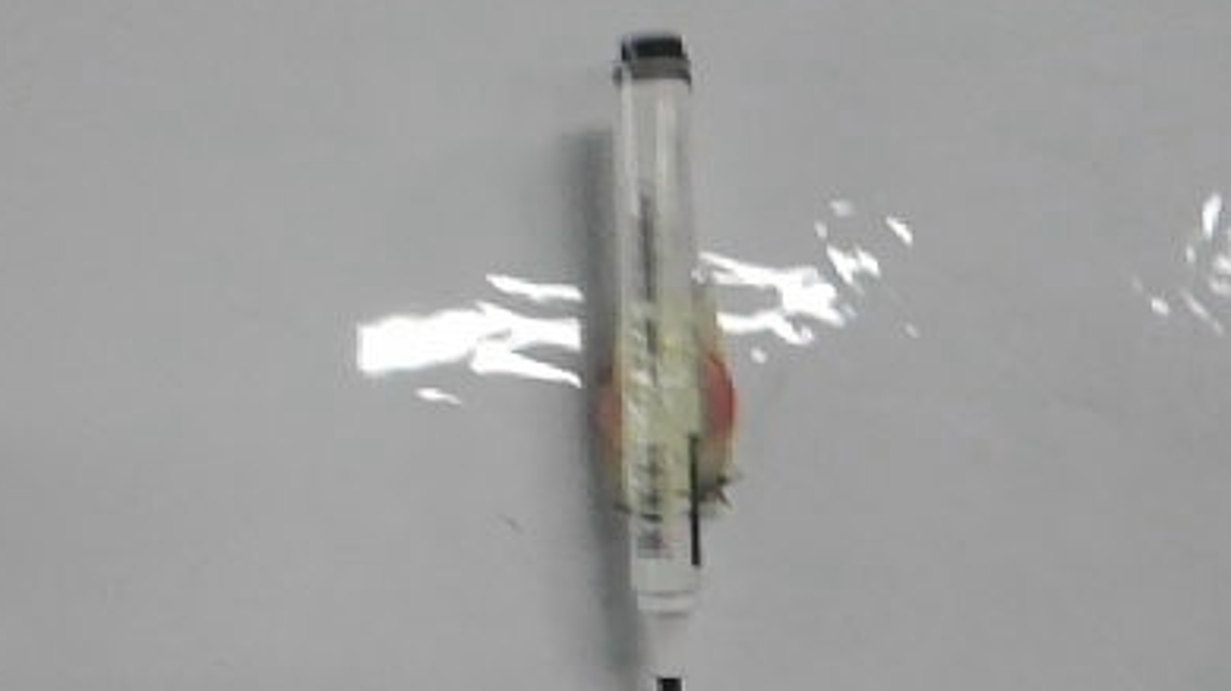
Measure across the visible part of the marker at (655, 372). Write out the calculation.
Real span ≈ 2.4 cm
Edges: (613, 372), (724, 372)
Apparent span = 724 - 613 = 111 px
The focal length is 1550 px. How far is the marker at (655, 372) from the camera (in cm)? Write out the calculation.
Distance from the camera = focal length × real span / apparent span = 1550 × 2.4 / 111 = 33.5 cm
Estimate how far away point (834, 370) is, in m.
0.338
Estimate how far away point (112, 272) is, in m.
0.315
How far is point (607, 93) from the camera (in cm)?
32.6
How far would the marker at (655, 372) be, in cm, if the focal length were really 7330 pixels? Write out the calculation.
Distance from the camera = focal length × real span / apparent span = 7330 × 2.4 / 111 = 158.5 cm
